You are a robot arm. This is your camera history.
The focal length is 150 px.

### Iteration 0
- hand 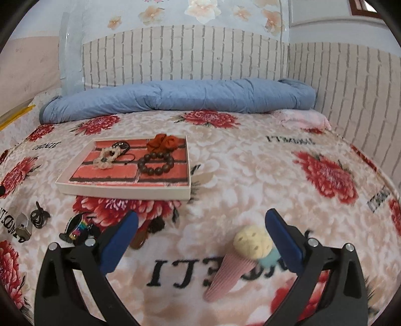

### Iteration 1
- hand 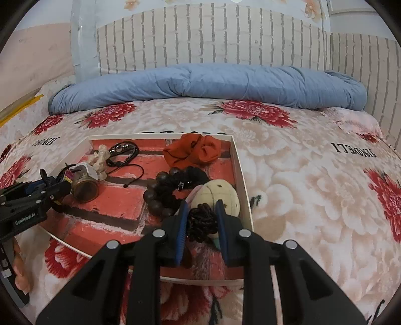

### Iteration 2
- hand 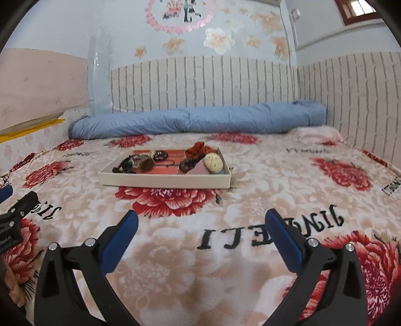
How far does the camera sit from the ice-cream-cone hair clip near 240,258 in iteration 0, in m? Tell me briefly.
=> 0.176 metres or so.
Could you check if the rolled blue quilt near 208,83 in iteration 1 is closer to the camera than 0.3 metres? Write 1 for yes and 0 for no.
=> 0
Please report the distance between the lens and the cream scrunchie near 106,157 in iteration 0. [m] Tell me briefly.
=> Close to 0.381 metres.
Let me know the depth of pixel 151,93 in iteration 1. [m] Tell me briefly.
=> It's about 0.606 metres away.
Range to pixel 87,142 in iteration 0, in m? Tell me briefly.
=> Looks like 0.470 metres.
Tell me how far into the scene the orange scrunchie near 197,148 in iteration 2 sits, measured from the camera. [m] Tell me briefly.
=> About 0.479 metres.
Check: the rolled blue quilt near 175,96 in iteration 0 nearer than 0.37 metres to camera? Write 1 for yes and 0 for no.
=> 0
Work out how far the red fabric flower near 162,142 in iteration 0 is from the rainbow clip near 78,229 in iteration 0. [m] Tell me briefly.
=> Estimated: 0.296 metres.
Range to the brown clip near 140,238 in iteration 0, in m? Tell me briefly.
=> 0.213 metres from the camera.
